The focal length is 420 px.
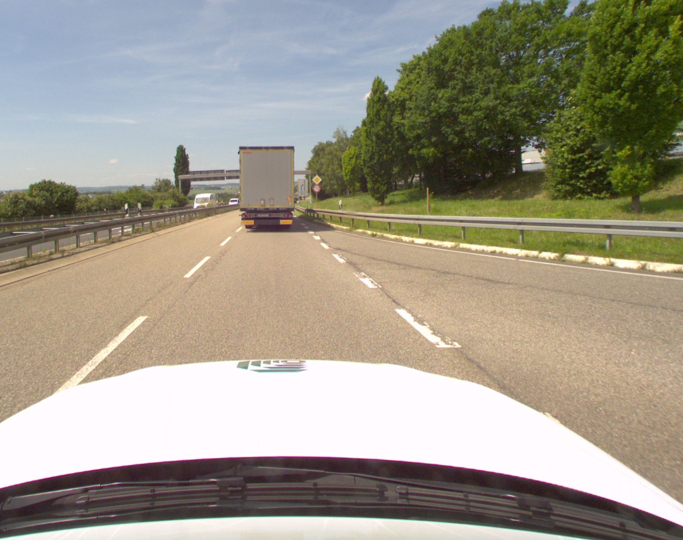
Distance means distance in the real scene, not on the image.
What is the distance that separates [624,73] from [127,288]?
1473 centimetres

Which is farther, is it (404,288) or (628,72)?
(628,72)

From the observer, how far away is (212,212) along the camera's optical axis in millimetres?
36026

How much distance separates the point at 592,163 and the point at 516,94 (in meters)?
6.51

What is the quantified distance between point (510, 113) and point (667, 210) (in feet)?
37.2

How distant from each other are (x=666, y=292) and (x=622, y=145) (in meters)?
8.97

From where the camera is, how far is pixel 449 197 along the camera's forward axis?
3271 centimetres

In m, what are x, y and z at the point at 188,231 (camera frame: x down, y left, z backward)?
(-1.78, 7.59, -19.91)

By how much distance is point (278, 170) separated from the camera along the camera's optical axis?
18441 mm

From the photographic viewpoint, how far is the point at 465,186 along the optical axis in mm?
34405

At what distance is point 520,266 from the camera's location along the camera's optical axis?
985 centimetres

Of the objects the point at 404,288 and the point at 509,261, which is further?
the point at 509,261

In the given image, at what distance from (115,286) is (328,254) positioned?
604cm

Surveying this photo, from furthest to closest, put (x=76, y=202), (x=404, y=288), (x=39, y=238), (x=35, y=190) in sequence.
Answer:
(x=76, y=202)
(x=35, y=190)
(x=39, y=238)
(x=404, y=288)

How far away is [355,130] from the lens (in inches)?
3088

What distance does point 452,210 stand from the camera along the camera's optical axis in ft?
78.0

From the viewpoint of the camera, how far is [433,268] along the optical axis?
9.74m

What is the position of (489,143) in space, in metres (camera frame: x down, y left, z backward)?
(-7.26, -8.27, -25.43)

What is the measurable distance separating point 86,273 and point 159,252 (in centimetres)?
362

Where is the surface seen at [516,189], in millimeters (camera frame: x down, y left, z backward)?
(-5155, -10684, -28626)

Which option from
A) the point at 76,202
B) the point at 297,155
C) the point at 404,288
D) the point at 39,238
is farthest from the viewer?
the point at 76,202

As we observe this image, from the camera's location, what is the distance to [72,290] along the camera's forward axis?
22.4 ft

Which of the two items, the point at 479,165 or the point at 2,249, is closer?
the point at 2,249
